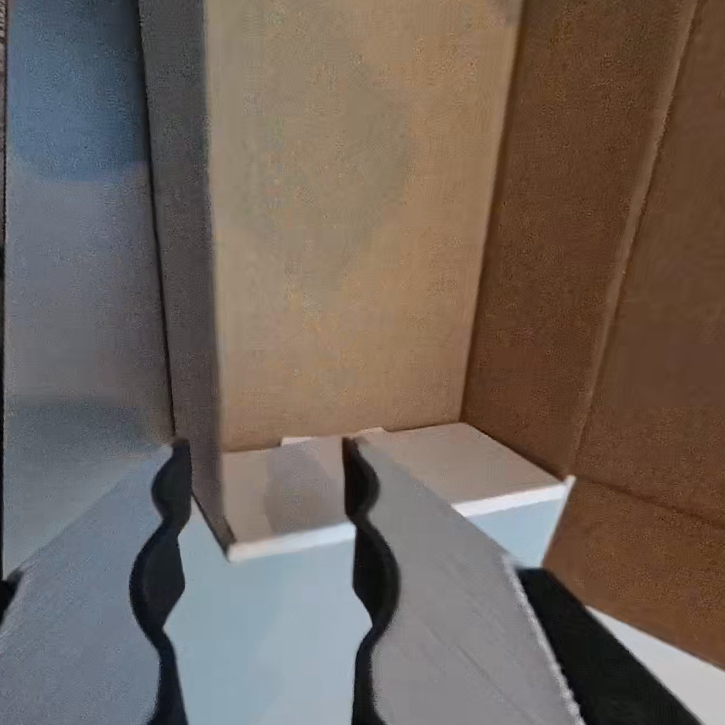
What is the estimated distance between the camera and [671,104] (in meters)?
0.167

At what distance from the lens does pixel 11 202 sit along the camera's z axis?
15.4 centimetres

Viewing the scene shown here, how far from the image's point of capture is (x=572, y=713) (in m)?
0.070

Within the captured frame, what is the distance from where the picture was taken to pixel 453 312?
0.216 metres

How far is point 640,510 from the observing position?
0.552ft

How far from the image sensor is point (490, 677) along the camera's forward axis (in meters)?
0.073

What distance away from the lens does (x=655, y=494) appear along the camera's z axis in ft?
0.549

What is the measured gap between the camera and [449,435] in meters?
0.215

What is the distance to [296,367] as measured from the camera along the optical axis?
196mm
